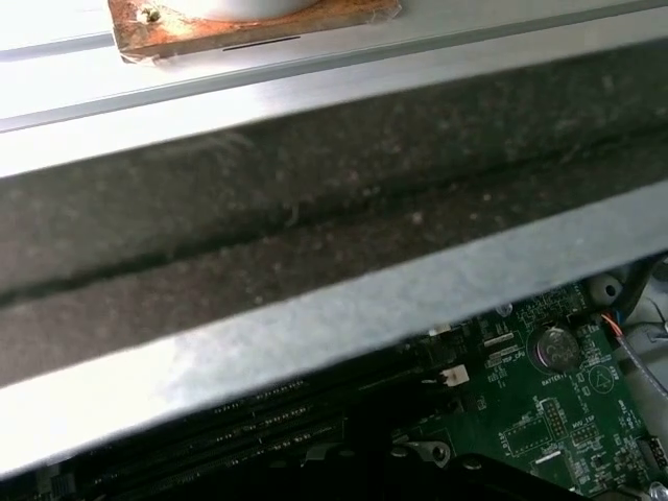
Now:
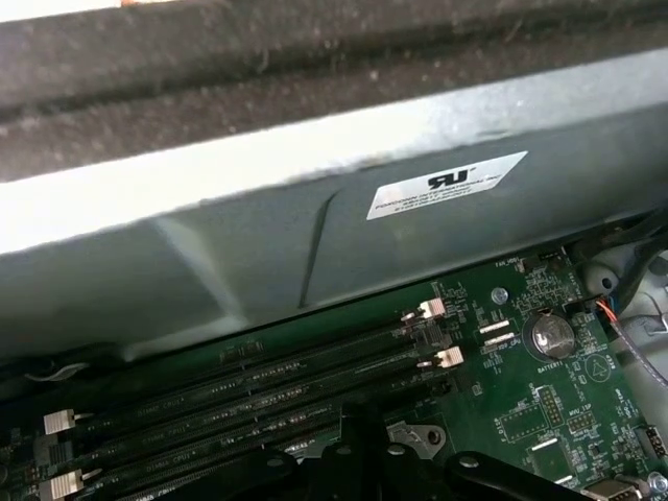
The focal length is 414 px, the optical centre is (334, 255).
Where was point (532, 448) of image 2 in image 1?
[536, 461]
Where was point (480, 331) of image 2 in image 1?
[485, 344]
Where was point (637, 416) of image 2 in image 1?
[639, 427]
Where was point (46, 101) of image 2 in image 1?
[40, 285]
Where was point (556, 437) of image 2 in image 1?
[560, 450]
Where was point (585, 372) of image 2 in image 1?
[588, 383]
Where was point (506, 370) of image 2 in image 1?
[510, 383]
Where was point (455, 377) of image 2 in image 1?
[460, 394]
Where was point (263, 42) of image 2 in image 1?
[292, 194]
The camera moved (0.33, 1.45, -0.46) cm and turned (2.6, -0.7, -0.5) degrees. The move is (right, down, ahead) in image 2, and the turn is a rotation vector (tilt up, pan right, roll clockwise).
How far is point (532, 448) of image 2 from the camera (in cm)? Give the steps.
Match in image 1: (536, 461)
Lens distortion: small
With the camera's turn undone = (536, 461) rotated by (-2.6, 0.7, 0.5) degrees = (545, 488)
Shift in y = 488 - 448 = 40 px
Pixels from centre = 488 - 255 = 233 px
Depth = (focal length * move down - pixels from centre * move ahead) / shift = (414 * 1.45 - 233 * (-0.46)) / 40 = (600.3 - (-107.18)) / 40 = 707.48 / 40 = 17.7 cm
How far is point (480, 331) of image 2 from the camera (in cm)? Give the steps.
Match in image 1: (485, 344)
Lens distortion: small
With the camera's turn undone = (485, 344) rotated by (-2.6, 0.7, 0.5) degrees = (492, 366)
Shift in y = 366 - 331 = 35 px
Pixels from centre = 366 - 255 = 111 px
Depth = (focal length * move down - pixels from centre * move ahead) / shift = (414 * 1.45 - 111 * (-0.46)) / 35 = (600.3 - (-51.06)) / 35 = 651.36 / 35 = 18.6 cm
